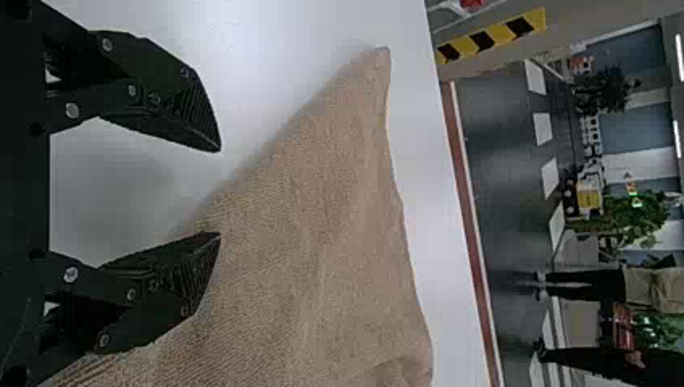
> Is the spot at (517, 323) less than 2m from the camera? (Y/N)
N.
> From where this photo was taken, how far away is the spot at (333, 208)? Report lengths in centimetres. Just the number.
29.8
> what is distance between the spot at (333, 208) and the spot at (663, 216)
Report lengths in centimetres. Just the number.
950.7
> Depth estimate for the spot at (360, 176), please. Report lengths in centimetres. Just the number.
32.3
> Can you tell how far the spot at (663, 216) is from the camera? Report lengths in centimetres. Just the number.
710.9
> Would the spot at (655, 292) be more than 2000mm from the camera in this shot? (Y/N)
Y.
